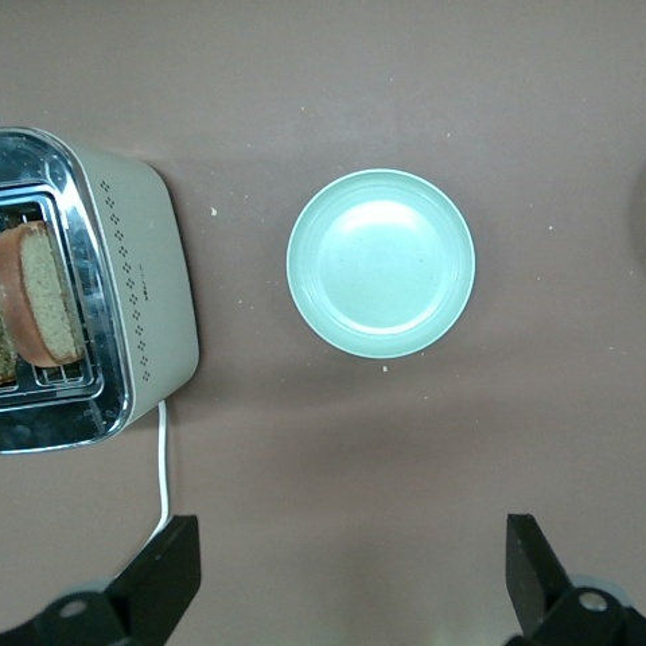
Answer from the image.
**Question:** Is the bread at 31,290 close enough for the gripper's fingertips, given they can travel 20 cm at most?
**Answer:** No.

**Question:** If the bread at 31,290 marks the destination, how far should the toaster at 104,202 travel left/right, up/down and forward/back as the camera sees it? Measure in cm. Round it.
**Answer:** 2 cm to the left / 7 cm down / 5 cm back.

